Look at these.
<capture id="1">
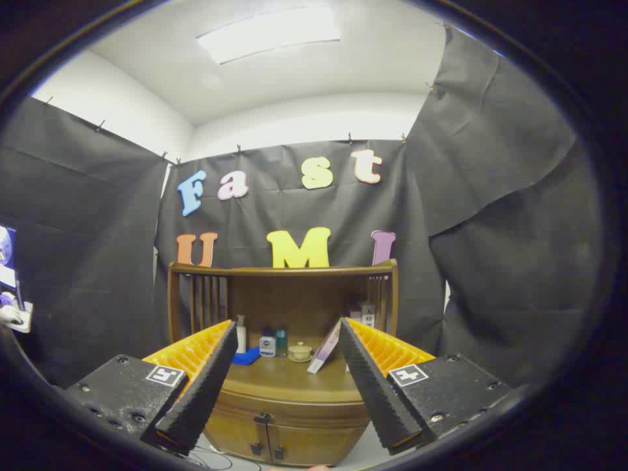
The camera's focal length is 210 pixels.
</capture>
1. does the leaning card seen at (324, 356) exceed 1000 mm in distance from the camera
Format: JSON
{"value": false}
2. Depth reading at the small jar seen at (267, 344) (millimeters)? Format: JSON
{"value_mm": 663}
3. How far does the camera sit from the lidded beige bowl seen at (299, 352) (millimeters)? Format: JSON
{"value_mm": 629}
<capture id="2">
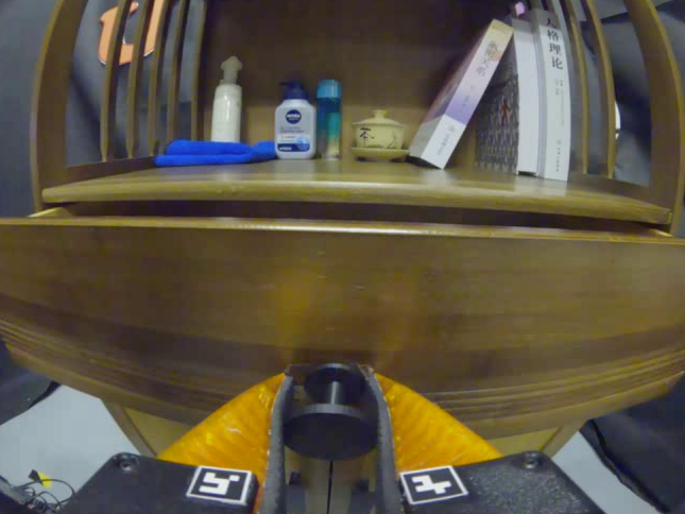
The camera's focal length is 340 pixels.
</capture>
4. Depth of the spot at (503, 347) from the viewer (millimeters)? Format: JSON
{"value_mm": 150}
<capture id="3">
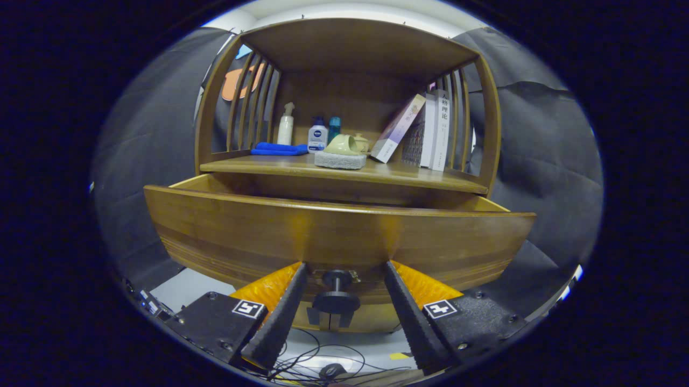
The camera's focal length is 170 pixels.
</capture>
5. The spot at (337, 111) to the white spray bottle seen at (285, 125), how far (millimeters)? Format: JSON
{"value_mm": 181}
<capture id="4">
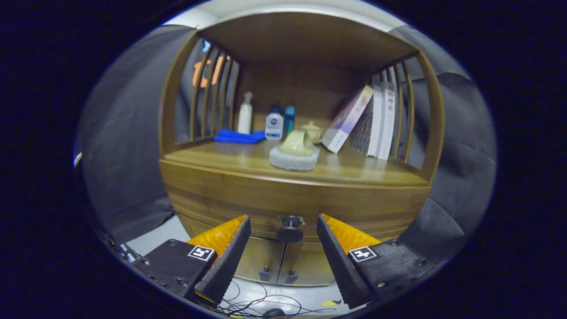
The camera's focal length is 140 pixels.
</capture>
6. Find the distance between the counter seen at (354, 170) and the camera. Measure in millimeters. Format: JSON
{"value_mm": 227}
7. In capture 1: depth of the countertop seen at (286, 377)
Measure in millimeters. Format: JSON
{"value_mm": 519}
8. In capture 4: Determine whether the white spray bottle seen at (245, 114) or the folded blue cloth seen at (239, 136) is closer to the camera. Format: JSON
{"value": "folded blue cloth"}
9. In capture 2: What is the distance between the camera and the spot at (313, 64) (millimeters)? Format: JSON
{"value_mm": 471}
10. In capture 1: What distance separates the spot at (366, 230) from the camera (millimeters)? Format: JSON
{"value_mm": 1168}
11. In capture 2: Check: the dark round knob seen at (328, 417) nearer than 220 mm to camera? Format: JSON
{"value": true}
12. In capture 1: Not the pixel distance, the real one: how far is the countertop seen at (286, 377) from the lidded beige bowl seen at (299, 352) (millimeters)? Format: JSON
{"value_mm": 126}
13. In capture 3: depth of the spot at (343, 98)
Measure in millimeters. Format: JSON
{"value_mm": 508}
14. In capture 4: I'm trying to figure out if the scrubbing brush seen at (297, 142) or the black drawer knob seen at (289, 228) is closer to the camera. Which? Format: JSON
{"value": "black drawer knob"}
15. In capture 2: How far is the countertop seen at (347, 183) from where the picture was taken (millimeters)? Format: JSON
{"value_mm": 187}
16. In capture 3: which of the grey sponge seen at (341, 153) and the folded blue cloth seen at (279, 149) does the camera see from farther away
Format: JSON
{"value": "folded blue cloth"}
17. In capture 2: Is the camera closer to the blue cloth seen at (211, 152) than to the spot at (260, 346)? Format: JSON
{"value": false}
